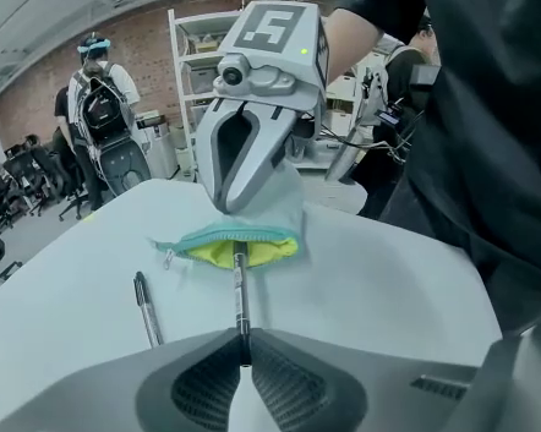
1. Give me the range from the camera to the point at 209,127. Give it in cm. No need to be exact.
17 cm
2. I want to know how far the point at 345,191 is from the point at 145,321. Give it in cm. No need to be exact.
244 cm
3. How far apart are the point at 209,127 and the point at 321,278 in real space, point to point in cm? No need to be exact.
19 cm
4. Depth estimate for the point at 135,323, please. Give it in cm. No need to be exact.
13 cm
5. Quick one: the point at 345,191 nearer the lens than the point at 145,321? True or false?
false
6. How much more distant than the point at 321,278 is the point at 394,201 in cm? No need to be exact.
15 cm
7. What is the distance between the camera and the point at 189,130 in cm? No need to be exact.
191 cm
